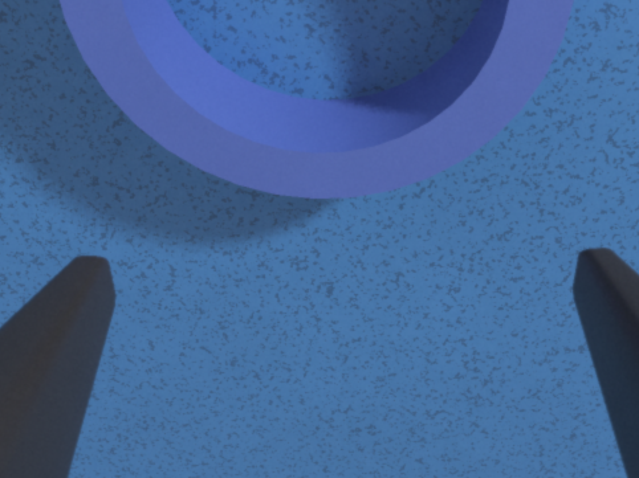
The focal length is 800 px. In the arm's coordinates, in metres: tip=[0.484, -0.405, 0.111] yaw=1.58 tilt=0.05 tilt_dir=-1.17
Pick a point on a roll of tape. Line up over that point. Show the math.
Roll of tape: pixel (285, 126)
Where the gripper would land: (362, 4)
Gap right in the picture ≈ -0.017 m
Gap up in the picture ≈ -0.025 m
Picture right, in the arm's axes = (cos(yaw), sin(yaw)) = (cos(1.58), sin(1.58)) = (-0.009, 1.000)
Picture up, in the arm's axes = (-sin(yaw), cos(yaw)) = (-1.000, -0.009)
Move = gap right * picture right + gap up * picture up = -0.017 * (-0.009, 1.000) + (-0.025) * (-1.000, -0.009) = (0.025, -0.017) m
Goal = tip + move = (0.484, -0.405) + (0.025, -0.017) = (0.509, -0.422) m
Distance to move = sqrt(0.025^2 + (-0.017)^2) = 0.030 m
Lined up before moving (within 0.02 m)? 0.030 >= 0.02, so no
